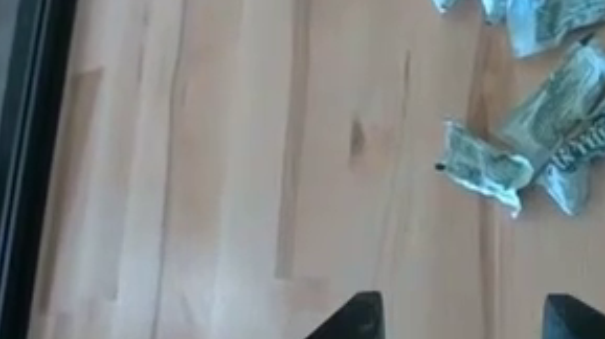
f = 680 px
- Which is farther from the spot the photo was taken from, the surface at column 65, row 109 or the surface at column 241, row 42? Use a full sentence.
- Seen from the camera, of the surface at column 65, row 109 and the surface at column 241, row 42 the further one is the surface at column 65, row 109.
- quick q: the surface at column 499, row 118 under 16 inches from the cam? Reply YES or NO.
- YES
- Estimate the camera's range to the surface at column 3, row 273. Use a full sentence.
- The surface at column 3, row 273 is at a depth of 19.4 inches.
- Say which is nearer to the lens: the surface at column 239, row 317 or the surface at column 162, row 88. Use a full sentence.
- Out of the surface at column 239, row 317 and the surface at column 162, row 88, closest to the camera is the surface at column 239, row 317.
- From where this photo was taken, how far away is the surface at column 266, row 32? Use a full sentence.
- The depth of the surface at column 266, row 32 is 15.5 inches.
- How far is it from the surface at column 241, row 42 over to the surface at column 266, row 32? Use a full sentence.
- The distance from the surface at column 241, row 42 to the surface at column 266, row 32 is 0.8 inches.
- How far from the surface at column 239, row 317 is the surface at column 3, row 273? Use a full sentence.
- Going straight from the surface at column 3, row 273 to the surface at column 239, row 317 covers 8.6 inches.
